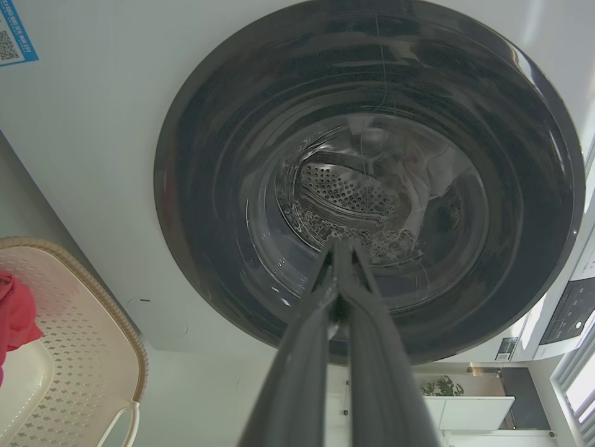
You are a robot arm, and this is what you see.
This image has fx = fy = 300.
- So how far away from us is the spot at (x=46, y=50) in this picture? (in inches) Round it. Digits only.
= 13
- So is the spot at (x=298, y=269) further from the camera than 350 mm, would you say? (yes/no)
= yes
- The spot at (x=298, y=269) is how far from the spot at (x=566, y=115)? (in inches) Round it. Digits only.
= 15
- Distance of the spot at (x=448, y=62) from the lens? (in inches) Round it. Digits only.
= 10
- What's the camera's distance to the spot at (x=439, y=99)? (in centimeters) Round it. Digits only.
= 28
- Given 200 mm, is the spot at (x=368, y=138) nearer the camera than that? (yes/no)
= no
